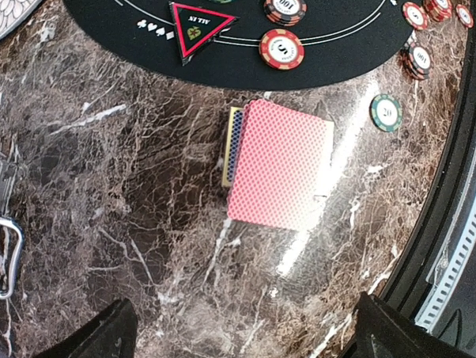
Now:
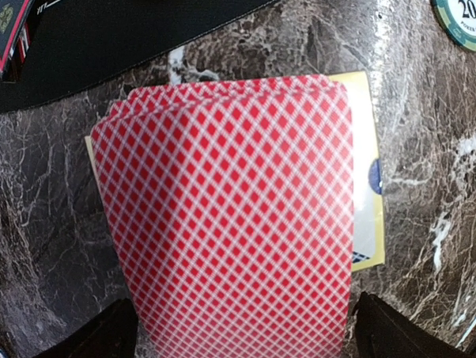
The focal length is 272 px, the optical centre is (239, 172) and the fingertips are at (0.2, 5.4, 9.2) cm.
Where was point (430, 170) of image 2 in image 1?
[352, 173]
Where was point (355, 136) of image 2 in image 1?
[323, 145]
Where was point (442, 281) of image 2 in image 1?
[354, 237]
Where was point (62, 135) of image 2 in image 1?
[201, 102]
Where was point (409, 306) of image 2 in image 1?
[336, 245]
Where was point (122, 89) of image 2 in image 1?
[241, 96]
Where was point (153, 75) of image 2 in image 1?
[255, 97]
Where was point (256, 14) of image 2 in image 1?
[301, 91]
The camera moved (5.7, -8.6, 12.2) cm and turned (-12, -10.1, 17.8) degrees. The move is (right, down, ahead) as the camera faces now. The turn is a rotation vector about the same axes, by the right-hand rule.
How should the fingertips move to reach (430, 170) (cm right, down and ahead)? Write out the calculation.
In image 1: (352, 173)
Lens distortion: large, but it has little effect on this depth
With the camera's turn undone = (352, 173) rotated by (12, 10.1, -17.8) degrees = (403, 65)
Parallax in y = 65 − 170 = -105 px
Pixels from centre = 65 − 172 = -107 px
Depth = (focal length × move down − pixels from centre × move ahead) ÷ parallax = (272 × (-8.6) − (-107) × 12.2) ÷ (-105) = (-2339.2 − (-1305.4)) ÷ (-105) = -1033.8 ÷ (-105) = 9.8 cm
Right of the camera ≈ 8.3 cm
Down from the camera ≈ -0.1 cm
Offset = (right, down, depth) − fingertips = (8.3, -0.1, 9.8) − (0.2, 5.4, 9.2) = (8.1, -5.5, 0.6) cm
Would the fingertips close on that exact spot? no
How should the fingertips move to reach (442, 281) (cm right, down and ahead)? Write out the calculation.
In image 1: (354, 237)
Lens distortion: too large to triangulate
Estimated depth ≈ 10.4 cm
Right of the camera ≈ 10.4 cm
Down from the camera ≈ 5.6 cm
Offset = (right, down, depth) − fingertips = (10.4, 5.6, 10.4) − (0.2, 5.4, 9.2) = (10.2, 0.2, 1.2) cm
Would the fingertips close on that exact spot? no
